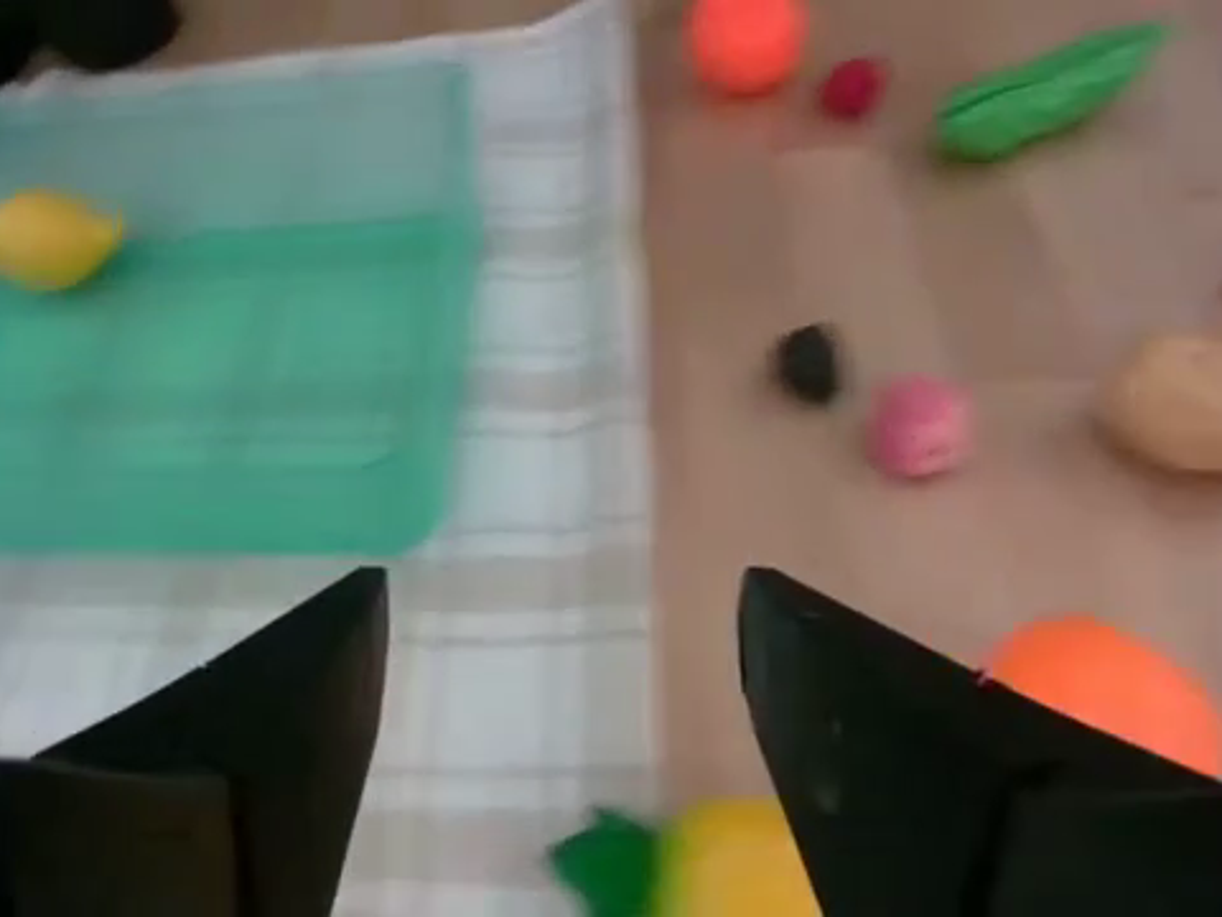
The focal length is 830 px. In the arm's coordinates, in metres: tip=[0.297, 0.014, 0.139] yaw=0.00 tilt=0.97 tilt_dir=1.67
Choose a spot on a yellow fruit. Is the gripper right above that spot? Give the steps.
Yellow fruit: at (44, 243)
Spot straight below the gripper: (599, 810)
Gap right in the picture ≈ -0.208 m
Gap up in the picture ≈ 0.218 m
Picture right, in the arm's axes = (cos(yaw), sin(yaw)) = (cos(0.00), sin(0.00)) = (1.000, 0.000)
Picture up, in the arm's axes = (-sin(yaw), cos(yaw)) = (0.000, 1.000)
Move = gap right × picture right + gap up × picture up = -0.208 × (1.000, 0.000) + 0.218 × (0.000, 1.000) = (-0.208, 0.218) m
Target = tip + move = (0.297, 0.014) + (-0.208, 0.218) = (0.089, 0.232) m
Distance to move = √((-0.208)² + 0.218²) = 0.301 m
Lined up (within 0.02 m)? 0.301 ≥ 0.02, so no
